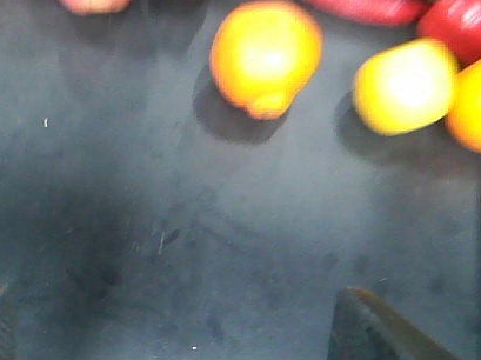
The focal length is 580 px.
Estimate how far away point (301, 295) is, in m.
0.481
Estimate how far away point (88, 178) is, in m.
0.511
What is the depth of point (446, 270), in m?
0.502
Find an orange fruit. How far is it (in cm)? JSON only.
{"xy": [265, 58], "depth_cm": 48.6}
